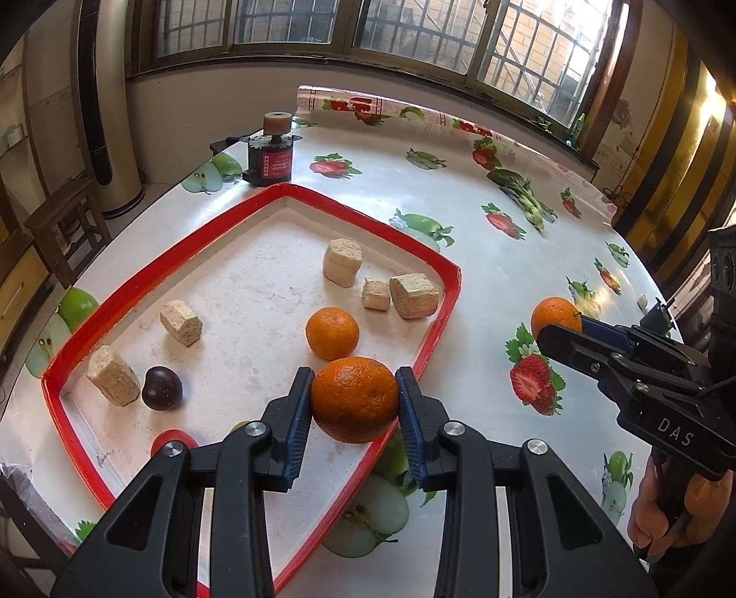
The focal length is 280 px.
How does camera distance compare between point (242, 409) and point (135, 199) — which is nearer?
point (242, 409)

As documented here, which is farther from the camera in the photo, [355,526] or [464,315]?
[464,315]

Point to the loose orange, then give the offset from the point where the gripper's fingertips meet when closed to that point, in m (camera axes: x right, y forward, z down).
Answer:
(332,332), offset (-0.013, 0.045, -0.016)

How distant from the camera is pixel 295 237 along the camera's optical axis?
0.27 meters

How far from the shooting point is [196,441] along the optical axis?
13.8 cm

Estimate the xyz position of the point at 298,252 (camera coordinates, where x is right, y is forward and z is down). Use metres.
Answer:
(-0.050, 0.252, -0.045)

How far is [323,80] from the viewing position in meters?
1.01

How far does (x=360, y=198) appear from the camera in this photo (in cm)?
33.6

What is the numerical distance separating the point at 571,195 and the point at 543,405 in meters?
0.64

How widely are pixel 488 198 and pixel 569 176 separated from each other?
0.34m

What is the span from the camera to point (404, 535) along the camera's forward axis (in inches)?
4.97

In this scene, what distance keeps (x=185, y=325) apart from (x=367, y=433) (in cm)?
13.8

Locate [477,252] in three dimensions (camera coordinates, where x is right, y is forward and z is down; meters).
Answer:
(0.147, 0.310, -0.058)

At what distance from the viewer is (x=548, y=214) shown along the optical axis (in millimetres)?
462

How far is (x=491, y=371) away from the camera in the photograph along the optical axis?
0.21 meters

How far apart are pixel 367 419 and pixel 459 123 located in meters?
0.56

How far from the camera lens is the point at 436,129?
19.81 inches

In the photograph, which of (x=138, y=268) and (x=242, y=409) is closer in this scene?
(x=242, y=409)
